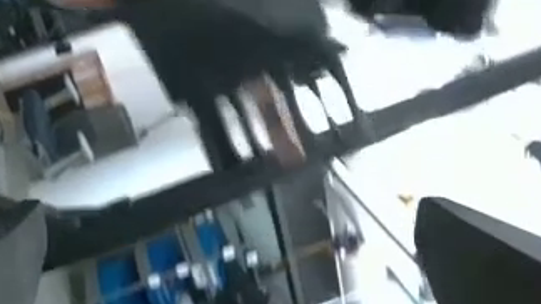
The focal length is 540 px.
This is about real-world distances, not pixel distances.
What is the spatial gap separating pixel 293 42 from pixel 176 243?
5.489 meters

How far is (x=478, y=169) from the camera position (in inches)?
137.25

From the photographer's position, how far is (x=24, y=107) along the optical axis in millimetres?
3953

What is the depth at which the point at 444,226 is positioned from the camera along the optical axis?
104 millimetres

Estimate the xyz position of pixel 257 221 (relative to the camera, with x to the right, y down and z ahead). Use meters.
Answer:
(-0.150, 0.705, 5.621)

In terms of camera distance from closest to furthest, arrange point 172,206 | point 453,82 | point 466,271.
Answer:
point 466,271
point 172,206
point 453,82

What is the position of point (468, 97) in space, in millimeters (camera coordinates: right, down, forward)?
(220, -62, 648)

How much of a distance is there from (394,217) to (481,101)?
2.829m

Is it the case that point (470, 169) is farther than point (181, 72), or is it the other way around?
point (470, 169)

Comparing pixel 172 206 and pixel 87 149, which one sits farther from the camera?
pixel 87 149

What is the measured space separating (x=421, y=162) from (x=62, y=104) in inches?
109.95

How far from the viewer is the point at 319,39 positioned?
0.174 metres

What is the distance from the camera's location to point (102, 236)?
55.9cm

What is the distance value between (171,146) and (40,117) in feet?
4.059

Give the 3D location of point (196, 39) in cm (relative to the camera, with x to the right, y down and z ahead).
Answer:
(-2.2, -3.3, 15.8)

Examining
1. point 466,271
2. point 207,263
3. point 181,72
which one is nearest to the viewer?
point 466,271

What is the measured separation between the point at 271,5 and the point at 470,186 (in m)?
3.669

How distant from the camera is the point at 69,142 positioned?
401.3 cm

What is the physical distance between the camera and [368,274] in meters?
5.066

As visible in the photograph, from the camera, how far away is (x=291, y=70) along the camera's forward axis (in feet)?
0.596

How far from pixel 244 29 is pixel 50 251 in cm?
46.6

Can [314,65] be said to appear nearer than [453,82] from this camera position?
Yes

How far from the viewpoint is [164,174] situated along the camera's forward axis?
464.1cm
